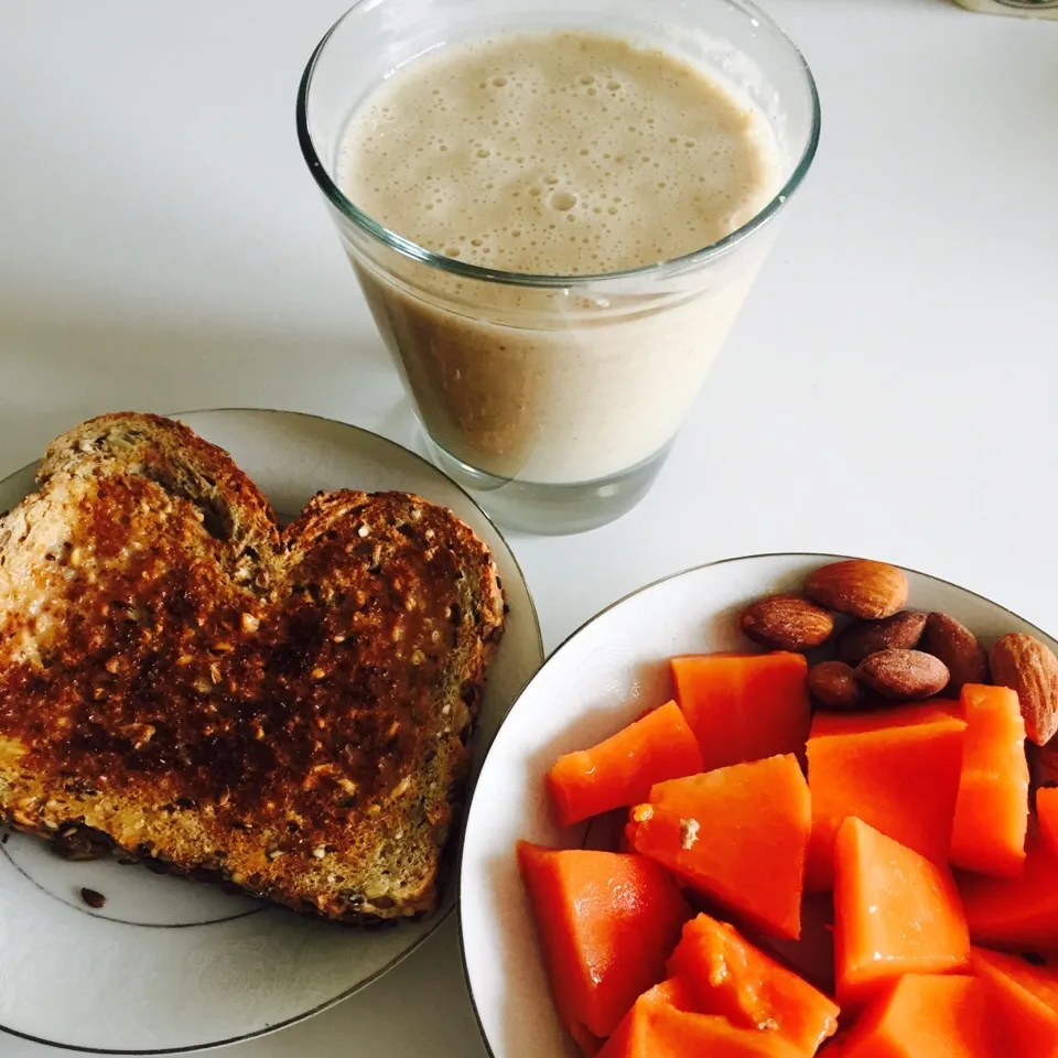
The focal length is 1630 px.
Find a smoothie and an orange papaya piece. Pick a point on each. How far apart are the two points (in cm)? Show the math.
Smoothie: pixel (557, 213), depth ≈ 33.3 cm
Orange papaya piece: pixel (600, 929), depth ≈ 31.5 cm
Offset in the image plane ≈ 14.2 cm
Depth offset = 33.3 - 31.5 = 1.8 cm
Distance = sqrt(offset in the image plane^2 + depth offset^2) = sqrt(14.2^2 + 1.8^2) = 14.3 cm
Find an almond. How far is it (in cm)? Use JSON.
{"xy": [859, 589], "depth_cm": 34.3}
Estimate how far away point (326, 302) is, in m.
0.436
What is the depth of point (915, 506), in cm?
40.3
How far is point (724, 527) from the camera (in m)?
0.401
